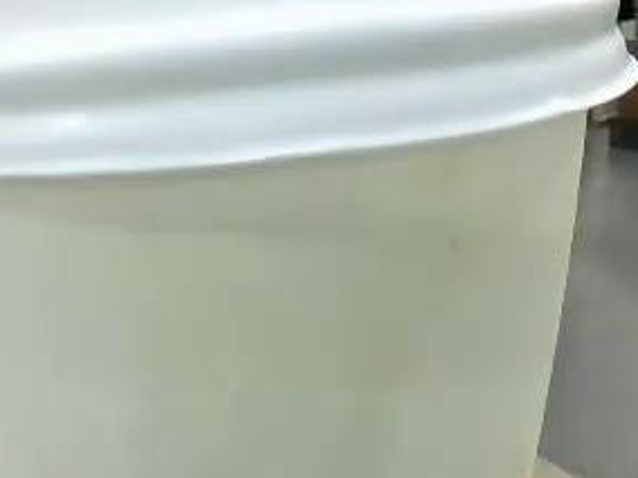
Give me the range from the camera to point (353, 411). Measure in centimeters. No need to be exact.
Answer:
7cm.
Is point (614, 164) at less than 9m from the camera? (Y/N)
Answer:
Y.
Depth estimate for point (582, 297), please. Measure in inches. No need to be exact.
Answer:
111in.
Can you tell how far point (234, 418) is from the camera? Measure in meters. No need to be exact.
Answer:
0.07m.
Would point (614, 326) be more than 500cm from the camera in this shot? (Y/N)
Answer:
N.
